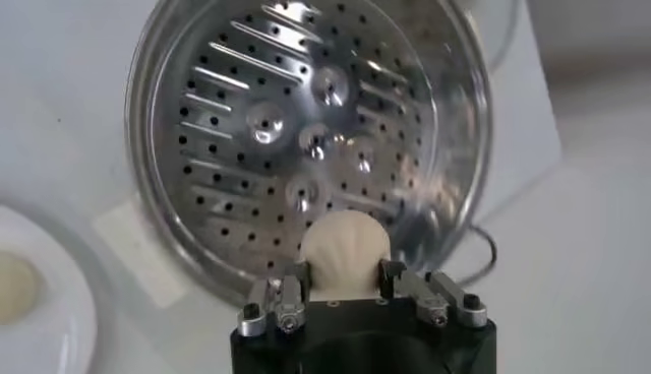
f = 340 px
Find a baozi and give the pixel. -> [344, 252]
